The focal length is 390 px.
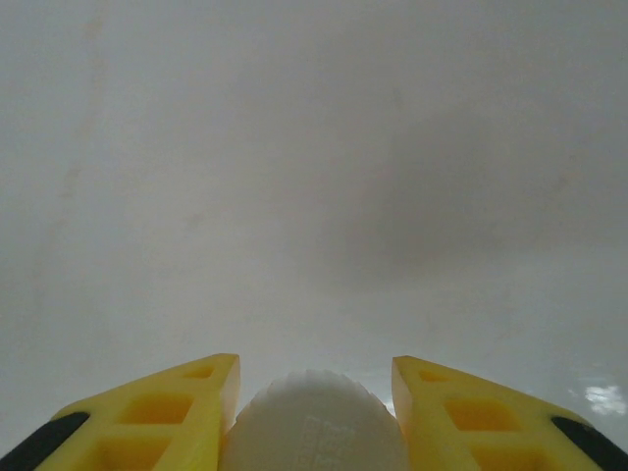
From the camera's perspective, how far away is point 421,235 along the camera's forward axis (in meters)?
0.124

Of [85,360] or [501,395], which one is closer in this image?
[501,395]

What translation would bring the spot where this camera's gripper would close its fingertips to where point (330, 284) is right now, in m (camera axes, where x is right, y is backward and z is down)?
(0.005, -0.043, -0.016)

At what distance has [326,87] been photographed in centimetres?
12.4

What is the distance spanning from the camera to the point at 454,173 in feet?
0.387

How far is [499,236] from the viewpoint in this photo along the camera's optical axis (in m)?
0.118

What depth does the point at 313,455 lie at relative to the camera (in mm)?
72

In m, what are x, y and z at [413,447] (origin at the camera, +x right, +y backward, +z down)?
(0.019, -0.073, 0.041)

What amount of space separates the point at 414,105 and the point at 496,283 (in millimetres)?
61

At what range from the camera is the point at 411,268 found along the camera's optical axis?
0.127 m

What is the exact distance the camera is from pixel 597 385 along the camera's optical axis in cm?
11.8

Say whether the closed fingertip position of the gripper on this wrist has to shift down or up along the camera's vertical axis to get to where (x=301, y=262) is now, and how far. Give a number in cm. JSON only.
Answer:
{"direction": "up", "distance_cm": 2.4}

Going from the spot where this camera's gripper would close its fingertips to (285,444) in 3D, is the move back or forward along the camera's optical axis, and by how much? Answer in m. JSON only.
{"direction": "back", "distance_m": 0.022}

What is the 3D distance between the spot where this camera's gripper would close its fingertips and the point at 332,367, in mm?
51

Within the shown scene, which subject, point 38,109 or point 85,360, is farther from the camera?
point 85,360

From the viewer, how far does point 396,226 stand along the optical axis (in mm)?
126

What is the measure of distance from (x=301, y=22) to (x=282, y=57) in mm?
12

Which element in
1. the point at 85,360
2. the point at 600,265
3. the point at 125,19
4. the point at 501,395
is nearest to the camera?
the point at 501,395

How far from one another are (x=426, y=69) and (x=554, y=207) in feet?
0.183

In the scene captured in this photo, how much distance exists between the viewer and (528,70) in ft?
0.352

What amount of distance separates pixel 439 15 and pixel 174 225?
0.379ft

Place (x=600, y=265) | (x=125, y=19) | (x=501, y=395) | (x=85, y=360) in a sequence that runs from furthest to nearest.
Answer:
(x=85, y=360) > (x=125, y=19) > (x=600, y=265) > (x=501, y=395)

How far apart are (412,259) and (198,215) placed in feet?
0.263

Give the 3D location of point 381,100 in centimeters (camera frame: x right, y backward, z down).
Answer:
(2.2, -12.0, -4.2)

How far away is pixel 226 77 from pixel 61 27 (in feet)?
0.241

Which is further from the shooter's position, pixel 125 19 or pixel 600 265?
pixel 125 19

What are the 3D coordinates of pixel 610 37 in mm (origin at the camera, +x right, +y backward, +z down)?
(79, -101, -52)
